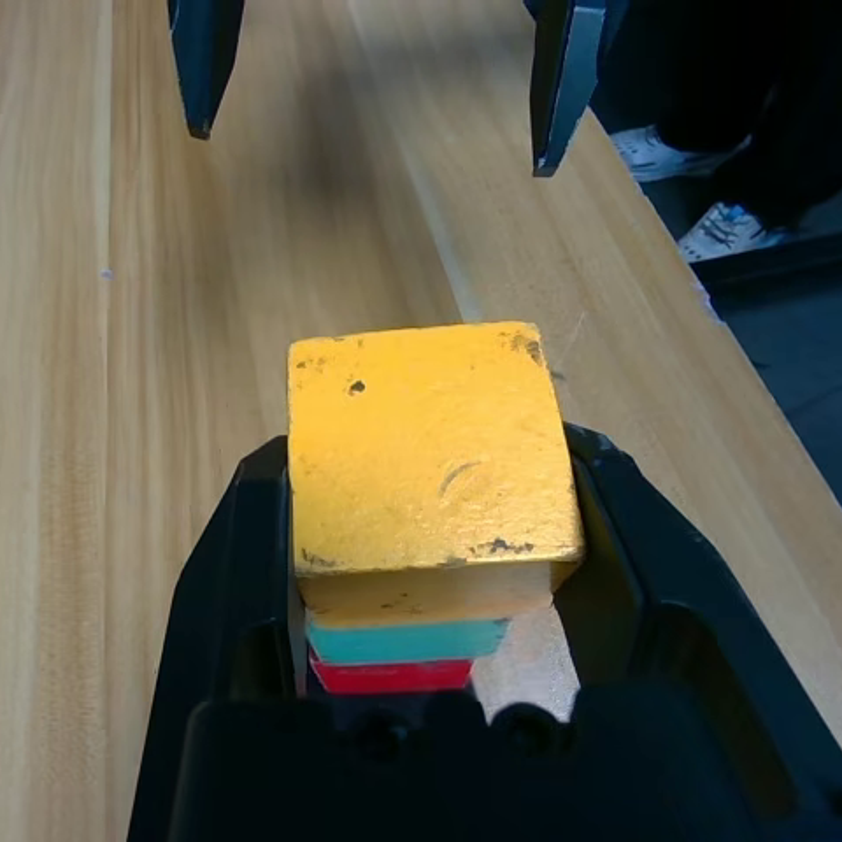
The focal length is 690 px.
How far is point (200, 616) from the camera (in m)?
0.082
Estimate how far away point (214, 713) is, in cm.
6.3
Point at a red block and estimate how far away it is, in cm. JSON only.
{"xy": [427, 676], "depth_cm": 16.4}
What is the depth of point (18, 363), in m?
0.277
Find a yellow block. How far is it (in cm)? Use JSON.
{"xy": [435, 504], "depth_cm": 9.6}
